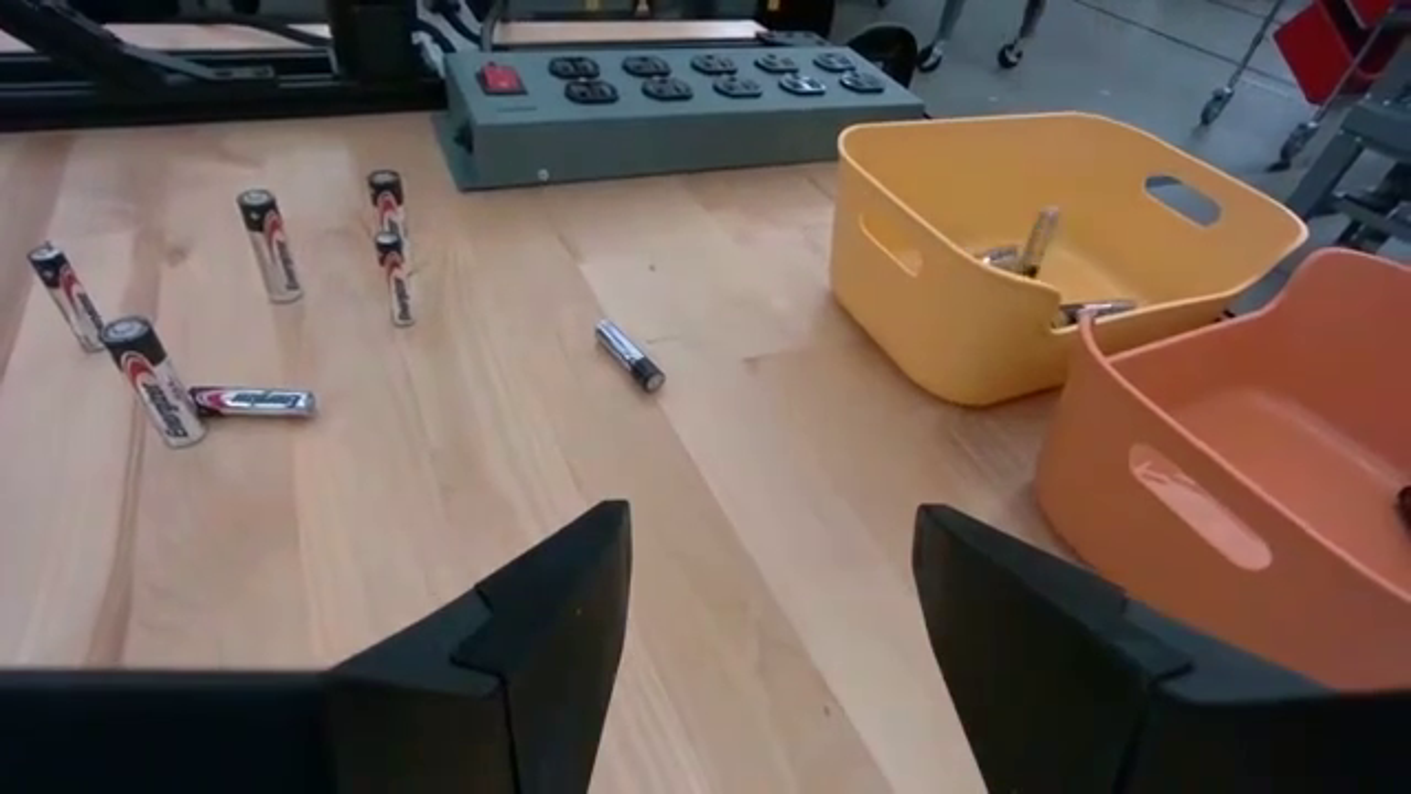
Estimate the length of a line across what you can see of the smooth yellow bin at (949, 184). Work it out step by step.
True size ≈ 21.3 cm
Edge pixels: (831, 269), (1300, 243)
Apparent size = √((1300 - 831)² + (269 - 243)²) = 470 px
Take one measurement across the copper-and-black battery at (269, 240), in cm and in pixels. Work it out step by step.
True size ≈ 4.9 cm
Edge pixels: (253, 191), (289, 300)
Apparent size = √((289 - 253)² + (300 - 191)²) = 115 px
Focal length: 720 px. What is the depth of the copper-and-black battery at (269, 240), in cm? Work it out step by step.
Depth = focal length × true size / apparent size = 720 × 4.9 / 115 = 30.7 cm
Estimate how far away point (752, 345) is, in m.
0.339
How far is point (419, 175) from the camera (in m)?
0.418
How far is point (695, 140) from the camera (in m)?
0.446
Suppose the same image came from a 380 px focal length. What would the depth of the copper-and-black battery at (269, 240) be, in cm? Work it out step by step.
Depth = focal length × true size / apparent size = 380 × 4.9 / 115 = 16.2 cm
